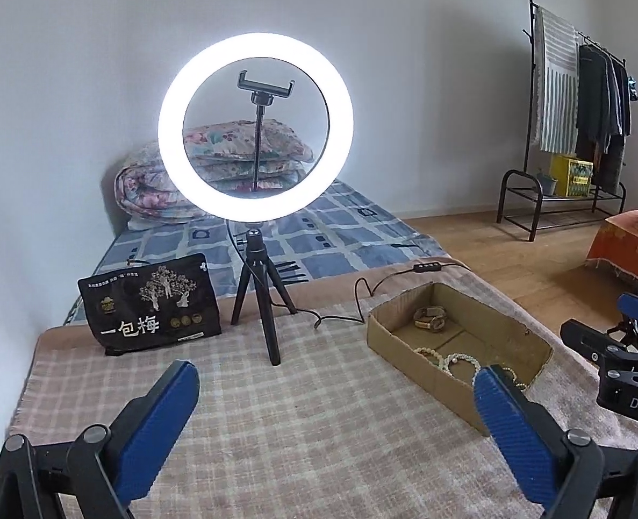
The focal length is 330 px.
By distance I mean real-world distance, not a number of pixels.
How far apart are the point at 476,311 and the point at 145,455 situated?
0.538 m

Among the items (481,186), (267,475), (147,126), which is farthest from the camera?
(481,186)

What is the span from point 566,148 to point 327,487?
233.5 centimetres

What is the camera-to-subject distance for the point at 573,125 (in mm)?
1585

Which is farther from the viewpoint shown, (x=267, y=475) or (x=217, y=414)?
(x=217, y=414)

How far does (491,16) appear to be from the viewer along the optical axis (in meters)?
1.517

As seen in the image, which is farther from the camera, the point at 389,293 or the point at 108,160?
the point at 108,160

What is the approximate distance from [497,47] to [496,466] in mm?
2340

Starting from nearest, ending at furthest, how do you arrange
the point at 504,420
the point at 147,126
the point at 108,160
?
the point at 504,420, the point at 108,160, the point at 147,126

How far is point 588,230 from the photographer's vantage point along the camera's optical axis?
6.092ft

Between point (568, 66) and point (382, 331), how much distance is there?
223.5cm

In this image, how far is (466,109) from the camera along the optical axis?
178.0cm

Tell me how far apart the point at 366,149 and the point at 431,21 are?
0.911 m

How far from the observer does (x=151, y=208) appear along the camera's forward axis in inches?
41.82

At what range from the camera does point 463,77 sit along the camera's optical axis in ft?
5.504

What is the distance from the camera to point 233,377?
46.0 centimetres

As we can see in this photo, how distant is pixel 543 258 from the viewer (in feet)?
4.832

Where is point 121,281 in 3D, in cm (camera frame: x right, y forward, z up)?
(-32.3, 47.2, -3.2)

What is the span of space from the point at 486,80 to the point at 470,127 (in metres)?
0.357

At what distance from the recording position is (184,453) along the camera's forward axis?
33.4 cm

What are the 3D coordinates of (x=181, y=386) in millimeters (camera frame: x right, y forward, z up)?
(-47, 99, -42)

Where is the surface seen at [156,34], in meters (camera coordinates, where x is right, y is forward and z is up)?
(-0.788, 1.170, 1.075)

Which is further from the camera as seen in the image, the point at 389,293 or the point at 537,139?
the point at 537,139
